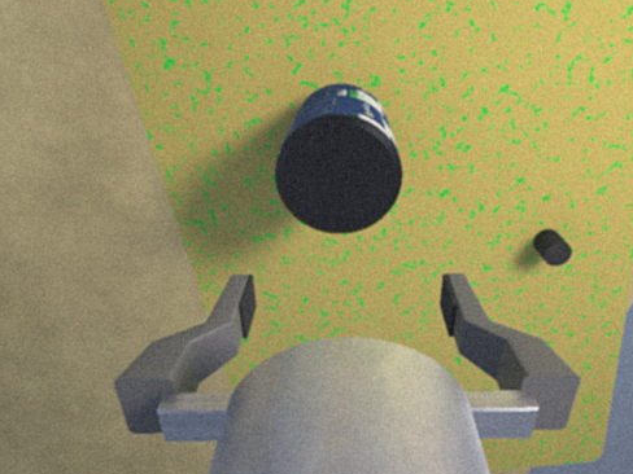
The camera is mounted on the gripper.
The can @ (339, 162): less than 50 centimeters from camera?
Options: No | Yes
Yes
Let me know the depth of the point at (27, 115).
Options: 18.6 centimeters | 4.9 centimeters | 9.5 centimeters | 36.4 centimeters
36.4 centimeters
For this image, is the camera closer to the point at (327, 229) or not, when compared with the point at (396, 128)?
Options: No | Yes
Yes
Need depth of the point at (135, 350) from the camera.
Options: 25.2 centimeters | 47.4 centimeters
47.4 centimeters
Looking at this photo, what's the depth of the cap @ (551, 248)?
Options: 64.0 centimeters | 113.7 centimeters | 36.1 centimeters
36.1 centimeters
